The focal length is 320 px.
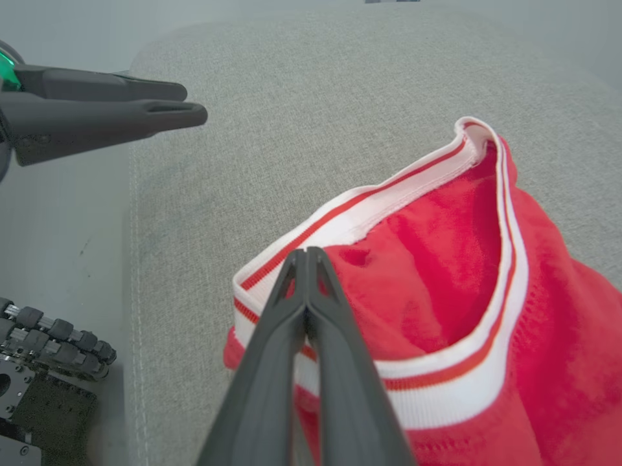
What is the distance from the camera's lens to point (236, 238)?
0.615 feet

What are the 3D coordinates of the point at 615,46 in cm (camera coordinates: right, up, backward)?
(52.2, 31.9, -54.0)

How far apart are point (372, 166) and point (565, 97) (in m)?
0.207

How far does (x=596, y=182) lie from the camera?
21.2cm

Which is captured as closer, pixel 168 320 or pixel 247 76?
pixel 168 320

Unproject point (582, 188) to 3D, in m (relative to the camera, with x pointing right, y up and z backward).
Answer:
(0.174, 0.029, -0.208)

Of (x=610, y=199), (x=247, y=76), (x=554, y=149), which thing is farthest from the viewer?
(x=247, y=76)

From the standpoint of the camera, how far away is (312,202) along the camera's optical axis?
19.7cm

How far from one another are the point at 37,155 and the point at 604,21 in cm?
81.9

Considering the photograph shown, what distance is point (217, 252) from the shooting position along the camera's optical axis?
0.184 m

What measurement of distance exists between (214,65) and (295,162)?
0.167 m

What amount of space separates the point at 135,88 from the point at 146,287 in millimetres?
113

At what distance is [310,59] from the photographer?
30.4 cm

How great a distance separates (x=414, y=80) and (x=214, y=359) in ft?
0.881

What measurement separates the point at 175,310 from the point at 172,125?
0.312 feet

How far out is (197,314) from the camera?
0.165 meters

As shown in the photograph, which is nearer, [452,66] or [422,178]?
[422,178]

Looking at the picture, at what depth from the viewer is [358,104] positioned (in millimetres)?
256

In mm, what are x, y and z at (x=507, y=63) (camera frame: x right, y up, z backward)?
(193, 166, -316)

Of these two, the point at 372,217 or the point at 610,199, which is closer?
the point at 372,217

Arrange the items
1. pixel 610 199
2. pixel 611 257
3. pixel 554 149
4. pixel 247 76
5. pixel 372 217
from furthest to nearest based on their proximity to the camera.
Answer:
1. pixel 247 76
2. pixel 554 149
3. pixel 610 199
4. pixel 611 257
5. pixel 372 217

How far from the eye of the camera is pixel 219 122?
25.2cm

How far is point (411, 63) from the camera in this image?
0.302 m
